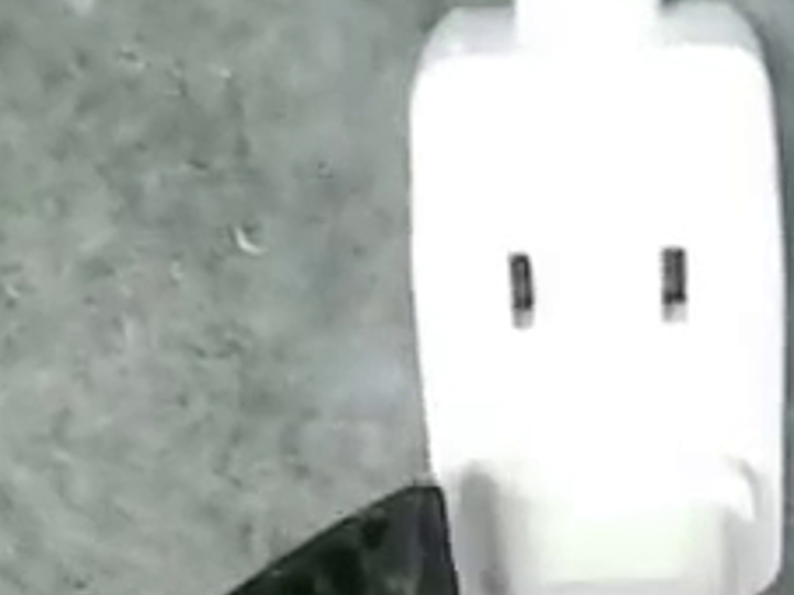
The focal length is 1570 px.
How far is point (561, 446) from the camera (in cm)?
12.7
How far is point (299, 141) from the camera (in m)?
0.139
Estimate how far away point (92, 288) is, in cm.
14.4
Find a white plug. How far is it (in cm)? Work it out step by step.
Position in the image: (592, 124)
Endpoints: (427, 409), (780, 401)
Apparent size = sqrt((780 - 427)^2 + (409 - 401)^2) = 353 px
True size: about 2.9 cm
Depth = focal length * true size / apparent size = 1570 * 2.9 / 353 = 12.9 cm
